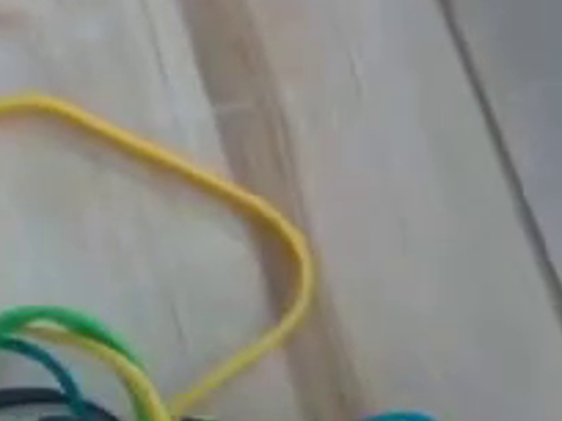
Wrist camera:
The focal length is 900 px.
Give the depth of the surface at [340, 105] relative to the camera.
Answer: Somewhere near 6.4 inches.
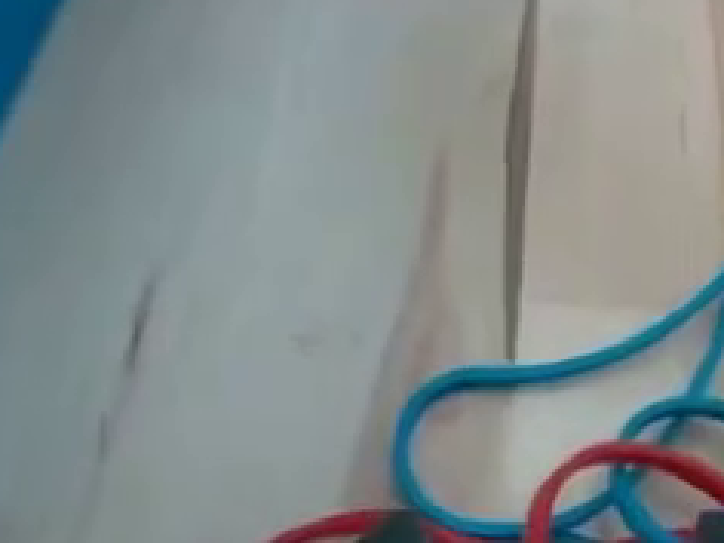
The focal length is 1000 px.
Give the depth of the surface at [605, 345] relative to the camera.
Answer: Somewhere near 5.9 inches.
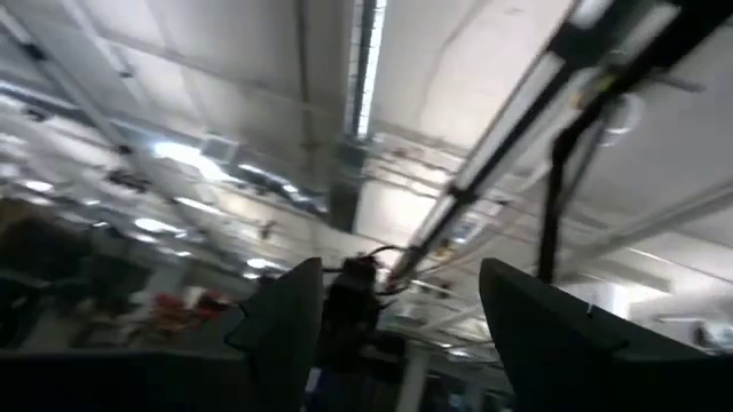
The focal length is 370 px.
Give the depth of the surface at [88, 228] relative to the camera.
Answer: Somewhere near 147.9 inches.
